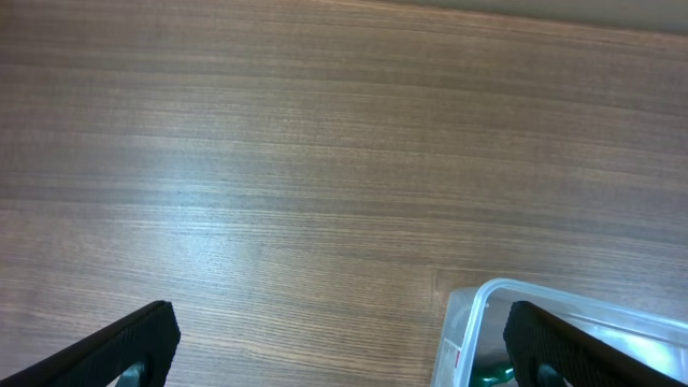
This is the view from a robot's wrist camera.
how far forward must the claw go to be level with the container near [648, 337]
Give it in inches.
6.1in
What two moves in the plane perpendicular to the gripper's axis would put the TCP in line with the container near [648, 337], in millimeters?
right: 275mm / down: 181mm
